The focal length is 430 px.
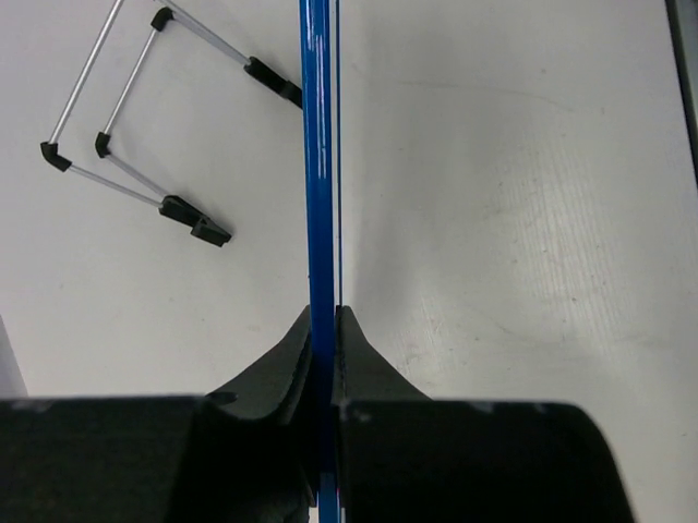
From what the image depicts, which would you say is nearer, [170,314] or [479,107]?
[479,107]

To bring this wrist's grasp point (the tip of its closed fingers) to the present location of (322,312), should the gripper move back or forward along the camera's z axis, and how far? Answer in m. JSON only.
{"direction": "back", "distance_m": 0.045}

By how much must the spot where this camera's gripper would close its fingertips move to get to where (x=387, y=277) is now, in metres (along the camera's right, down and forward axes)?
(0.043, -0.007, 0.247)

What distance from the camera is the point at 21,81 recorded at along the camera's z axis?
0.434m

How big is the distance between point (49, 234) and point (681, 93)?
1.978 ft

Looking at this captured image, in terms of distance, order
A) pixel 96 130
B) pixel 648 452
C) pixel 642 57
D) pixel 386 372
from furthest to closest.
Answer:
pixel 96 130 > pixel 648 452 > pixel 642 57 > pixel 386 372

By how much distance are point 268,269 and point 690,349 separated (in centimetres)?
37.7

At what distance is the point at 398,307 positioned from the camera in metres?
0.398

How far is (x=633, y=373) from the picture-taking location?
0.370m

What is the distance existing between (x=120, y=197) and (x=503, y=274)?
1.246ft

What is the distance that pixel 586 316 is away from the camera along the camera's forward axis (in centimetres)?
37.0

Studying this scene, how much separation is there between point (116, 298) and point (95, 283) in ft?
0.091

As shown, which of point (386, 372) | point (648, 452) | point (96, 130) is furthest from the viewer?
point (96, 130)

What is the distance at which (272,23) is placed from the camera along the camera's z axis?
0.381 m

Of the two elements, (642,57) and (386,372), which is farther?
(642,57)

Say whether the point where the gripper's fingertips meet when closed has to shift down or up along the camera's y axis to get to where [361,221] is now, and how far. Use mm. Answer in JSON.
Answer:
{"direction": "up", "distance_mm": 58}

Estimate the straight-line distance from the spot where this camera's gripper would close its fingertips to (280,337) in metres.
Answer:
0.286

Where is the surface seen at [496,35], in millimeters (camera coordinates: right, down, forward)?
(124, -191, 350)

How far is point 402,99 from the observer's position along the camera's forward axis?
37.1cm

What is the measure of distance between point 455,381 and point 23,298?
0.474 metres

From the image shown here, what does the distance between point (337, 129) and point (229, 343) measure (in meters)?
0.235

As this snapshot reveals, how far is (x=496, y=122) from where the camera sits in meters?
0.360

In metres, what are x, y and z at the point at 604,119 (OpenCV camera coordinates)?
(0.210, -0.120, 0.345)

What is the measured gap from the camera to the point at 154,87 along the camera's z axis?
409 mm

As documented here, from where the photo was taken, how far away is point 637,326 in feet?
1.193

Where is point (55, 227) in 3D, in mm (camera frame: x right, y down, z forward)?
(-311, -42, 452)

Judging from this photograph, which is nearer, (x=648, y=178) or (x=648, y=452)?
(x=648, y=178)
